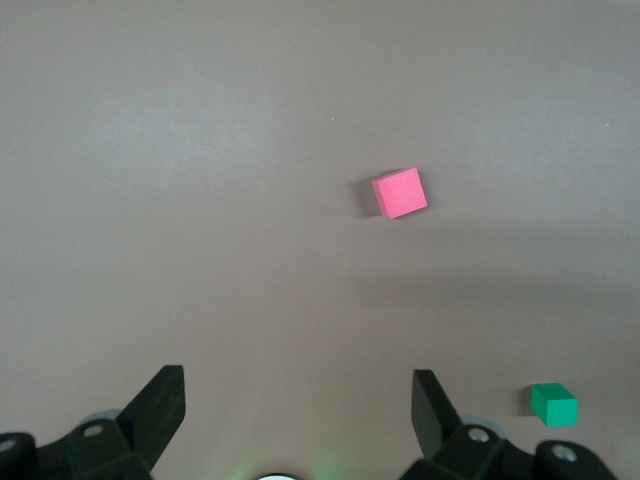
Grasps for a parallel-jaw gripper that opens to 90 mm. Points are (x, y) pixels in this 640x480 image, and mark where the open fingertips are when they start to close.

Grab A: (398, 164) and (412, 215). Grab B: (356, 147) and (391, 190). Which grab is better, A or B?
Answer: A

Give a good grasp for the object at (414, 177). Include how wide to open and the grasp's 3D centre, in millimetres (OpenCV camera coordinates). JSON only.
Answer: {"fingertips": [[385, 168], [408, 216]], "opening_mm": 81, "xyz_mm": [113, -79, 592]}

